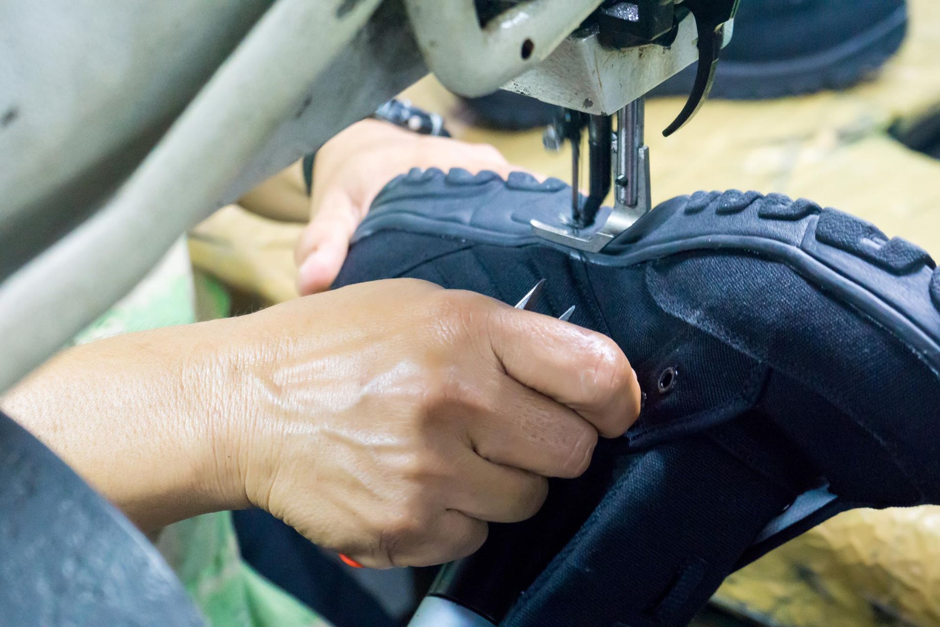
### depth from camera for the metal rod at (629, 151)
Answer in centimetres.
About 39 cm from the camera.

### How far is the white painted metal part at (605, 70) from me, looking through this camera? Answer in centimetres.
Maybe 34 cm.

